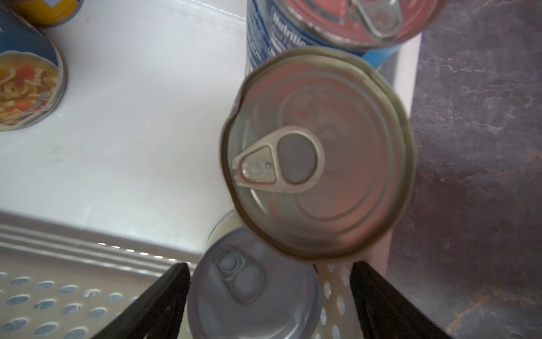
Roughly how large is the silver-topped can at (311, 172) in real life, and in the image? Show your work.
Actual span ≈ 7.4 cm
Edges: (278, 249), (361, 59)
Apparent span = √((361 − 278)² + (249 − 59)²) = 207 px
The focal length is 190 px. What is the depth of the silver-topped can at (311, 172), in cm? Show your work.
Depth = focal length × actual span ÷ apparent span = 190 × 7.4 ÷ 207 = 6.8 cm
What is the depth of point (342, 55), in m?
0.074
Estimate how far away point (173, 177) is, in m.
0.164
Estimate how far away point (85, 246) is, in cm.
15.2
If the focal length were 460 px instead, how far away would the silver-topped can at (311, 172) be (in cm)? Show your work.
Depth = focal length × actual span ÷ apparent span = 460 × 7.4 ÷ 207 = 16.4 cm
